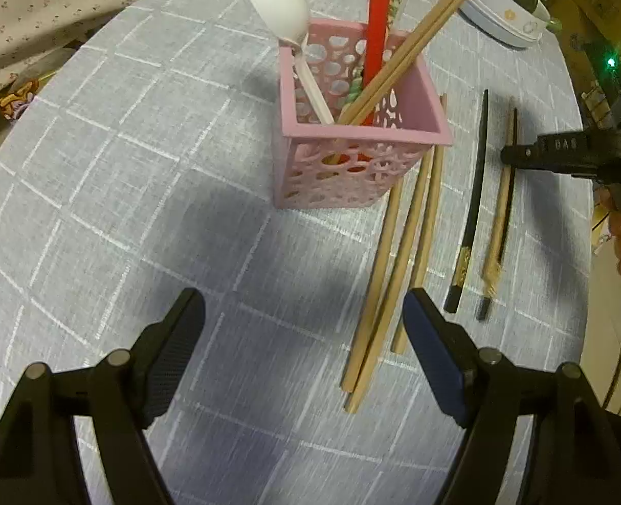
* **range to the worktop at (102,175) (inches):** 7.3
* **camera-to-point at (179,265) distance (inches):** 7.4
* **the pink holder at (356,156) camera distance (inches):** 5.6
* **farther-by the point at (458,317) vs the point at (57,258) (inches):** 1.8
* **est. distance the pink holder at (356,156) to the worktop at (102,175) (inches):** 7.0
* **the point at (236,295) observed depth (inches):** 7.5
